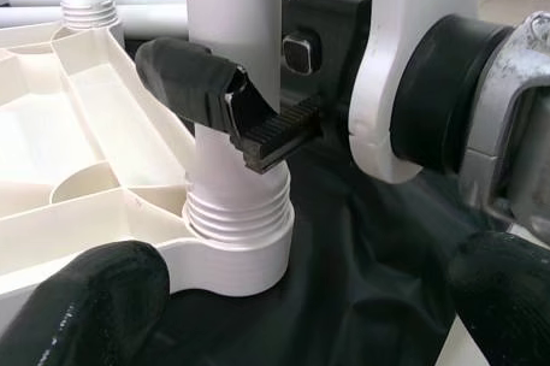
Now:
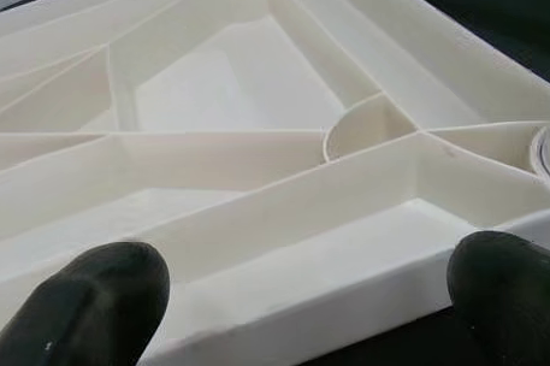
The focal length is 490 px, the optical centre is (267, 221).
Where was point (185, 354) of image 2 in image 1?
out of view
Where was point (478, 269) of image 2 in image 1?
on the gripper
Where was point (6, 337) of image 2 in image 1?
on the gripper
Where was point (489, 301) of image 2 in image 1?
on the gripper
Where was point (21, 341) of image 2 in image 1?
on the gripper
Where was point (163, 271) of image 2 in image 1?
on the gripper
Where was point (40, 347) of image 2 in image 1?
on the gripper
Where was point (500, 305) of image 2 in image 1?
on the gripper
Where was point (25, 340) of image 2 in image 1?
on the gripper
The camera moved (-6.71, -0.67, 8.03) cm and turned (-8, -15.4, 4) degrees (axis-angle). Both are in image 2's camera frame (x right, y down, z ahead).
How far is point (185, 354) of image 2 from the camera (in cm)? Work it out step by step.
Match in image 1: out of view, so can't triangulate
Depth by eye ~ 12.2 cm
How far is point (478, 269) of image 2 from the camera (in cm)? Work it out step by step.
Match in image 1: it moves with the camera, so can't triangulate
Depth by eye ~ 9.0 cm
